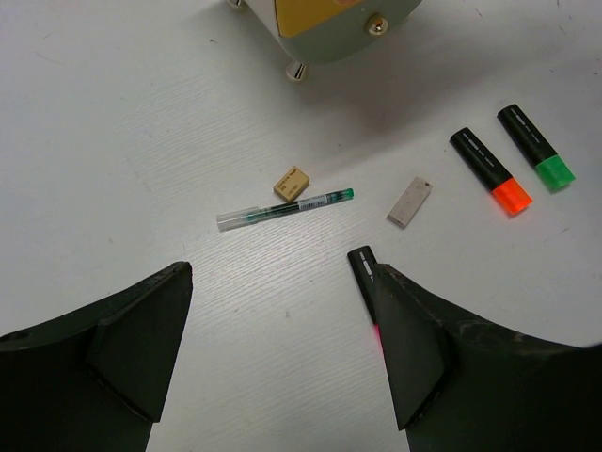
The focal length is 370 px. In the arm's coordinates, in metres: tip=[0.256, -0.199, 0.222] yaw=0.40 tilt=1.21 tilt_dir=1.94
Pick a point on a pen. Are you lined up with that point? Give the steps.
Pen: at (251, 216)
Where the gripper would land, going straight down: (276, 318)
Gap right in the image ≈ -0.026 m
Gap up in the image ≈ 0.099 m
Image right, in the arm's axes = (cos(yaw), sin(yaw)) = (cos(0.40), sin(0.40)) = (0.921, 0.389)
Image up, in the arm's axes = (-sin(yaw), cos(yaw)) = (-0.389, 0.921)
Move = gap right * image right + gap up * image up = -0.026 * (0.921, 0.389) + 0.099 * (-0.389, 0.921) = (-0.062, 0.081) m
Target = tip + move = (0.256, -0.199) + (-0.062, 0.081) = (0.194, -0.118) m
Distance to move = sqrt((-0.062)^2 + 0.081^2) = 0.102 m
Lined up (within 0.02 m)? 0.102 >= 0.02, so no
